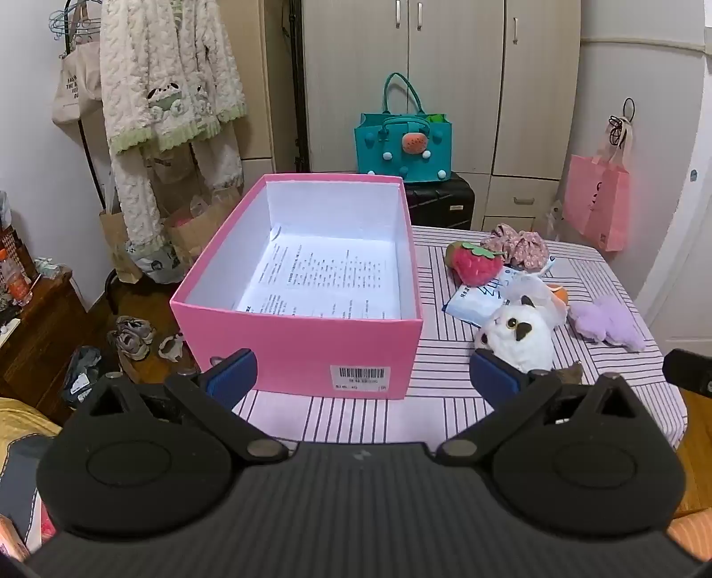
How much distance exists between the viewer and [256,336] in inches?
9.68

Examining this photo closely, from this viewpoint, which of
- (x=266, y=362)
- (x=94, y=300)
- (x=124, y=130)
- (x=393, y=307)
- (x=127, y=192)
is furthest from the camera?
(x=94, y=300)

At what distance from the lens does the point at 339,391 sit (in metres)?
0.287

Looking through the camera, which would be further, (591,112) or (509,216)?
(509,216)

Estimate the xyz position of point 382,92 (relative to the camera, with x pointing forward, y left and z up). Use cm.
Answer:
(101.7, -7.8, 62.5)

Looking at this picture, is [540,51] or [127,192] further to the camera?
[540,51]

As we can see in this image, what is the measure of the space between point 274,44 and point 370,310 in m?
1.191

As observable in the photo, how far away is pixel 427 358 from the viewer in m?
0.336

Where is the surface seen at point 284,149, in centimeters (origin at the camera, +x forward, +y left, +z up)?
(131.6, 31.9, 53.1)

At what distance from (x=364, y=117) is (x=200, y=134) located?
54.6cm

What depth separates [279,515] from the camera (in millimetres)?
39

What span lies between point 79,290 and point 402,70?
5.204ft

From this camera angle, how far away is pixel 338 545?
0.112 ft

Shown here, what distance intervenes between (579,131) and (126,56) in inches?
61.70

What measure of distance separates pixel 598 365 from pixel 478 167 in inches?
40.84

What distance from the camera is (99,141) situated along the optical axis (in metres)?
1.029

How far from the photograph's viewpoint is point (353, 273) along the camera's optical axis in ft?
1.474

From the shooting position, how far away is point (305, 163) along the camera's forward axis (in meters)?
1.221

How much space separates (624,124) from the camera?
71.2 cm

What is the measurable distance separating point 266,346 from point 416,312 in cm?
12.0

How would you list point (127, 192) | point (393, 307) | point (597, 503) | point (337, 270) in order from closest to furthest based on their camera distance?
point (597, 503) → point (393, 307) → point (337, 270) → point (127, 192)

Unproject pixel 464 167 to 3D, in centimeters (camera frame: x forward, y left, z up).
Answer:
(118.8, -40.5, 41.1)

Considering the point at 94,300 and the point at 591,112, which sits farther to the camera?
the point at 94,300
